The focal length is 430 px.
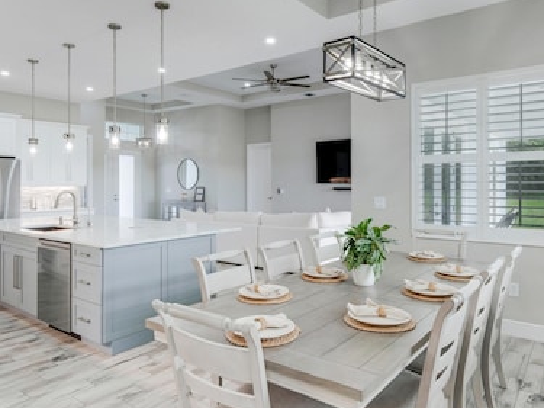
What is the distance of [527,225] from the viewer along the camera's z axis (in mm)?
3595

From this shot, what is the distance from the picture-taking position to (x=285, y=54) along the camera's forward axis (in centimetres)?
515

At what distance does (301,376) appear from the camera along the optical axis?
130 cm

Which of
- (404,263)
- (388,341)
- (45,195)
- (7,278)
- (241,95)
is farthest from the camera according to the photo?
(241,95)

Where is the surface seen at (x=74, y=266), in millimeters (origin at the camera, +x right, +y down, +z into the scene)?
(-1595, 504, 3489)

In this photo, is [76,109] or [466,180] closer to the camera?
[466,180]

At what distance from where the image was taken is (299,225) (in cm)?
595

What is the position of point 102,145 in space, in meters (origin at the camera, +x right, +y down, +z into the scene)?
(-3.24, -1.11, 8.20)

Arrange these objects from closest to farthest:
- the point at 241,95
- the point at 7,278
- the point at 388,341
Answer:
the point at 388,341 → the point at 7,278 → the point at 241,95

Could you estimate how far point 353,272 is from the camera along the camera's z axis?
7.56ft

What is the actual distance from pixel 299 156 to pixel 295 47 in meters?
4.16

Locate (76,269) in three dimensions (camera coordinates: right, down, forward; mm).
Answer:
(-1577, 525, 3474)

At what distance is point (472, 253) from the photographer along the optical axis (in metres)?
3.82

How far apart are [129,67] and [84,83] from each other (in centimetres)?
120

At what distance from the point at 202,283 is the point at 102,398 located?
48.2 inches

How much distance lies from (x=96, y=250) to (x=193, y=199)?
676cm

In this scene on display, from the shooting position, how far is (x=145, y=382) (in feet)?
9.45

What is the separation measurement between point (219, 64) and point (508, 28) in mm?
3349

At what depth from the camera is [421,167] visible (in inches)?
162

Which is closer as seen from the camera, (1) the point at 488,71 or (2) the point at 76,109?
(1) the point at 488,71

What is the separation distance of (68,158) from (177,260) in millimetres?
4603

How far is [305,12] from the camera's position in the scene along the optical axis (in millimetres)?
3838

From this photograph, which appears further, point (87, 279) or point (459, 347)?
point (87, 279)
